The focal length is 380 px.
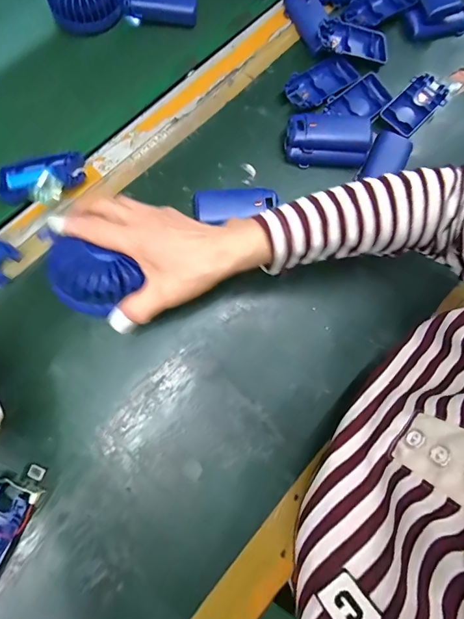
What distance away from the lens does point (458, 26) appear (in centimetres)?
48.1

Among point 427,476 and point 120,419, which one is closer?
point 427,476

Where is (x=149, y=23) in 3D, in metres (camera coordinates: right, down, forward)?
(-0.111, -0.384, 0.471)

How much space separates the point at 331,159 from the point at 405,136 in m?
0.100

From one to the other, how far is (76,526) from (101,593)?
5.7 cm

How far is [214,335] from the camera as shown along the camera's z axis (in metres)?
0.390

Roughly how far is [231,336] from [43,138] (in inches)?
16.37

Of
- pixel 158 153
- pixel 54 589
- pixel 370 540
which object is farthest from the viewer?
pixel 158 153

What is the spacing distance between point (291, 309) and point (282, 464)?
147 millimetres

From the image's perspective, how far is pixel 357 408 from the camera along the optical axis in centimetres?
30.6

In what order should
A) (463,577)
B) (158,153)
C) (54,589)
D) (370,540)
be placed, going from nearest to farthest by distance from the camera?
(463,577) → (370,540) → (54,589) → (158,153)

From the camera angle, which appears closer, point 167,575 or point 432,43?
point 167,575

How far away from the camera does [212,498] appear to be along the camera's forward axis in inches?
14.68

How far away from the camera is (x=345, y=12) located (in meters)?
0.473

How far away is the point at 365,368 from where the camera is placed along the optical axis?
1.299 feet

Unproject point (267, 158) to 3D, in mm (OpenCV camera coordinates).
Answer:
(41, -178, 431)

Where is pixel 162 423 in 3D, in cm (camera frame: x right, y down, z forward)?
(-6.6, 10.6, 37.8)

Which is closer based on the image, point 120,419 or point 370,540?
point 370,540

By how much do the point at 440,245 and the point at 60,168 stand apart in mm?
393

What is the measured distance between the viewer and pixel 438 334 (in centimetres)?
29.9

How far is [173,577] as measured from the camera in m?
0.360

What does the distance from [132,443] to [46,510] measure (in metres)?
0.091

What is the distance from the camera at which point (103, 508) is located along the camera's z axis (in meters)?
0.366
